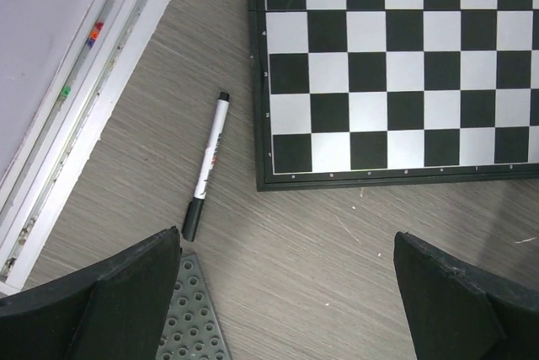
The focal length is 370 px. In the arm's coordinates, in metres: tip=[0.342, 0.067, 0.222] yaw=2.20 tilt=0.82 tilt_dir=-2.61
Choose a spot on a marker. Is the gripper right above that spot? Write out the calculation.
Marker: at (224, 99)
Going straight down, the gripper lands at: (266, 201)
Gap right in the image ≈ -0.039 m
Gap up in the image ≈ 0.095 m
Image right, in the arm's axes = (cos(yaw), sin(yaw)) = (cos(2.20), sin(2.20)) = (-0.589, 0.808)
Image up, in the arm's axes = (-sin(yaw), cos(yaw)) = (-0.808, -0.589)
Move = gap right × image right + gap up × image up = -0.039 × (-0.589, 0.808) + 0.095 × (-0.808, -0.589) = (-0.054, -0.087) m
New position = tip + move = (0.342, 0.067) + (-0.054, -0.087) = (0.288, -0.020) m
Distance to move = √((-0.054)² + (-0.087)²) = 0.102 m
Lined up (within 0.02 m)? 0.102 ≥ 0.02, so no
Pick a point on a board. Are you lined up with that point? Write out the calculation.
Board: at (417, 82)
Going straight down, the gripper lands at: (266, 201)
Gap right in the image ≈ 0.137 m
Gap up in the image ≈ 0.112 m
Image right, in the arm's axes = (cos(yaw), sin(yaw)) = (cos(2.20), sin(2.20)) = (-0.589, 0.808)
Image up, in the arm's axes = (-sin(yaw), cos(yaw)) = (-0.808, -0.589)
Move = gap right × image right + gap up × image up = 0.137 × (-0.589, 0.808) + 0.112 × (-0.808, -0.589) = (-0.171, 0.045) m
New position = tip + move = (0.342, 0.067) + (-0.171, 0.045) = (0.171, 0.112) m
Distance to move = √((-0.171)² + 0.045²) = 0.177 m
Lined up (within 0.02 m)? 0.177 ≥ 0.02, so no
